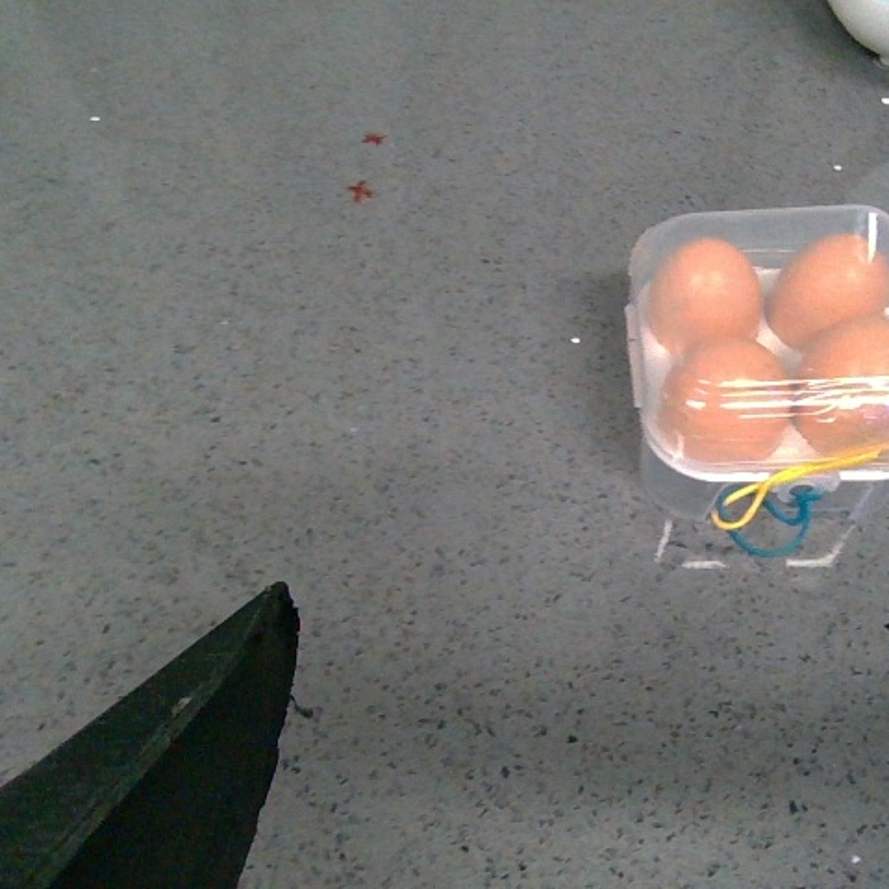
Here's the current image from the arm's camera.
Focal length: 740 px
Left or right of the claw is the smooth orange-brown egg at (834, 282)? Tell me briefly.

Right!

Question for the scene: gripper goes 0.2 m ahead in its facing direction — is the smooth orange-brown egg at (834, 282) still beyond it?

No.

